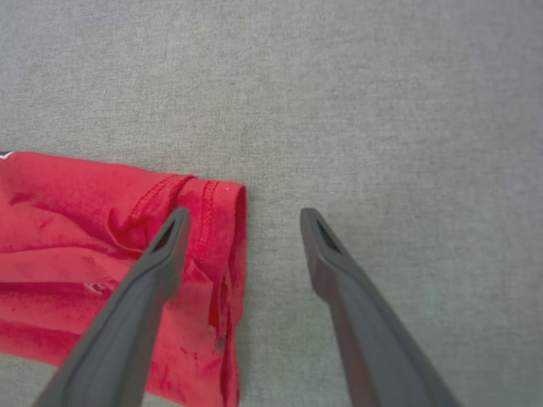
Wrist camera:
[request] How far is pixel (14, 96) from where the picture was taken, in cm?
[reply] I'd say 17.6 cm.
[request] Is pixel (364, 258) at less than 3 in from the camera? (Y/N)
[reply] N
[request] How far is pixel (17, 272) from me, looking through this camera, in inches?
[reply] The camera is 5.5 in from pixel (17, 272).
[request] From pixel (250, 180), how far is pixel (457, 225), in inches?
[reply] About 4.1 in, straight-line.
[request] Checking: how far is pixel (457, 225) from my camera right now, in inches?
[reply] The camera is 5.6 in from pixel (457, 225).
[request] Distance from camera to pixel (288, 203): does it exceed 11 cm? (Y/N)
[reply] Y
